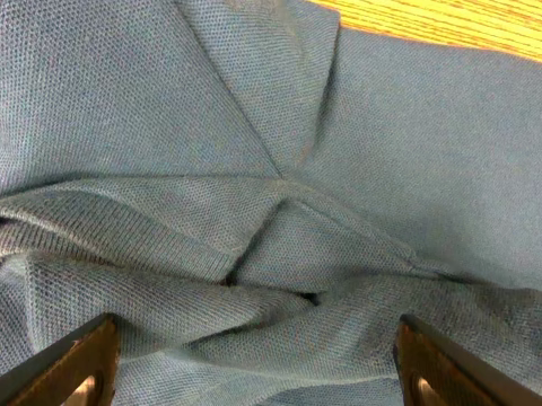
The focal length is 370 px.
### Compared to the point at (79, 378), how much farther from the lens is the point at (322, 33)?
~7.3cm

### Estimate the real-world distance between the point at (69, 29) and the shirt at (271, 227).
~8.4cm

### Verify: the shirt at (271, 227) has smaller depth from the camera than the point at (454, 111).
Yes

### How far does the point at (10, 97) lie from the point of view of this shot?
~9.7cm

